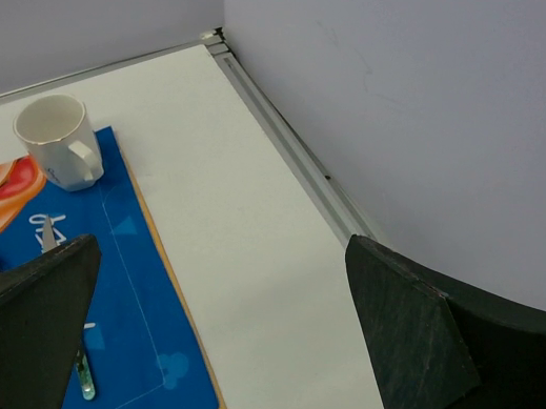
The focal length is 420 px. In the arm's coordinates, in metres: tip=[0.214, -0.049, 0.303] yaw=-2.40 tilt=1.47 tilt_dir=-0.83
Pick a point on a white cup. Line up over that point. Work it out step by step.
White cup: at (53, 126)
Where the gripper would land: (234, 391)
Error right in the picture: about -0.221 m
Error up in the picture: about 0.290 m
Picture right, in the arm's axes = (cos(yaw), sin(yaw)) = (cos(-2.40), sin(-2.40)) = (-0.737, -0.675)
Picture up, in the arm's axes = (-sin(yaw), cos(yaw)) = (0.675, -0.737)
Move = error right * picture right + error up * picture up = -0.221 * (-0.737, -0.675) + 0.290 * (0.675, -0.737) = (0.359, -0.065) m
New position = tip + move = (0.214, -0.049) + (0.359, -0.065) = (0.573, -0.114) m
Length of the move = sqrt(0.359^2 + (-0.065)^2) = 0.365 m
Lined up before moving (within 0.02 m)? 0.365 >= 0.02, so no
